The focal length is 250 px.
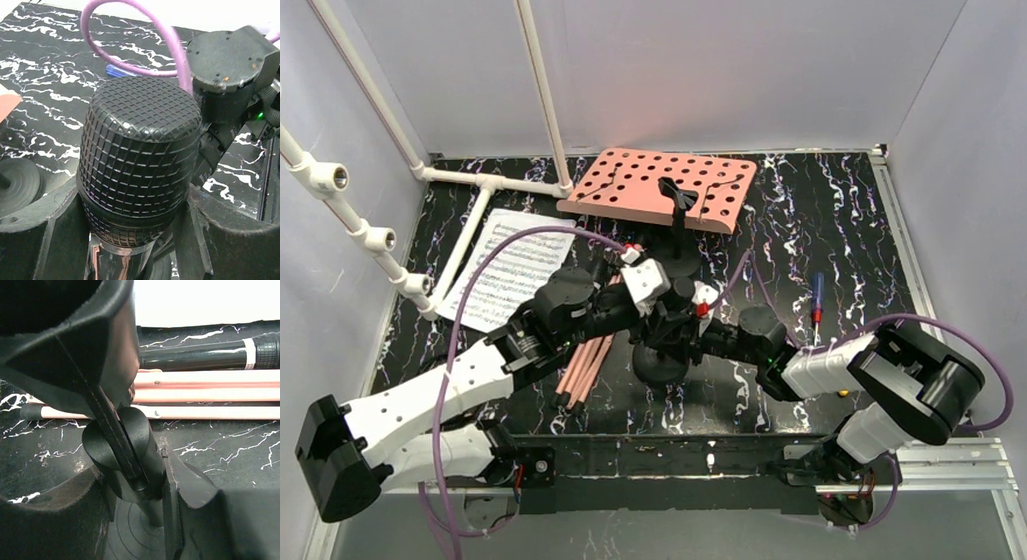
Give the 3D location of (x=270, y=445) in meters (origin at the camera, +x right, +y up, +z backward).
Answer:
(0.132, -0.026, -0.249)

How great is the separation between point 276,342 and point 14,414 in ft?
1.033

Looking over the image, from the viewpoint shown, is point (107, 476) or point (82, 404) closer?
point (82, 404)

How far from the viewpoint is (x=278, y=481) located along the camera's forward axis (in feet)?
0.747

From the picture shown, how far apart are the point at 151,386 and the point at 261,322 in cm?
21.5

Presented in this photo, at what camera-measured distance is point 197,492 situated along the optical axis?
7.8 cm

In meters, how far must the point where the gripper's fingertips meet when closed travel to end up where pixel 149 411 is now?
0.123

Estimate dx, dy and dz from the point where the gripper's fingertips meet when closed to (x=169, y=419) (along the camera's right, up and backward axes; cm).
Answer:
(3.2, 2.0, -12.3)

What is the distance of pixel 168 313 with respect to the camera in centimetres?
38.3

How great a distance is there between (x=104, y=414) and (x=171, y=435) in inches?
7.75

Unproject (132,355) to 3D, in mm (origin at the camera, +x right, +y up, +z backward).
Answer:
(-2, 18, -72)

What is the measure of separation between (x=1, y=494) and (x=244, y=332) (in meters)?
0.357

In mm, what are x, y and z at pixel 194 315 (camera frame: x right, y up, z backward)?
(83, 156, -375)

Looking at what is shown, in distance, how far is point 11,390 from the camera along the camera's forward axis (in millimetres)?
334

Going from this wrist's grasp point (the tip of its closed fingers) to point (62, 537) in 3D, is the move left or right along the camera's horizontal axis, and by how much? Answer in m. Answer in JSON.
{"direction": "left", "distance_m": 0.016}

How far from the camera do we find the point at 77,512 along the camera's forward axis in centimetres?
6.3

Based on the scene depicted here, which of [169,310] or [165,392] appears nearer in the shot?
[165,392]

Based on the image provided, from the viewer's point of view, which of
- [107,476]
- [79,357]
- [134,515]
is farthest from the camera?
[134,515]

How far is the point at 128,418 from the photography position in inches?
3.73

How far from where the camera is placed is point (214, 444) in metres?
0.257

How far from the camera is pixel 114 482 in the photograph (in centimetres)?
10.5

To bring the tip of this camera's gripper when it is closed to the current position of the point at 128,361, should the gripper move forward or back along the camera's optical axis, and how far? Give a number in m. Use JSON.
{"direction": "back", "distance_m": 0.078}

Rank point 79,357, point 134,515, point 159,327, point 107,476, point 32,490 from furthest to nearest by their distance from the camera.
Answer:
1. point 159,327
2. point 32,490
3. point 134,515
4. point 107,476
5. point 79,357

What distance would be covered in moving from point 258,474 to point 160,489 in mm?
158

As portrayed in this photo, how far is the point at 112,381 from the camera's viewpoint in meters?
0.070
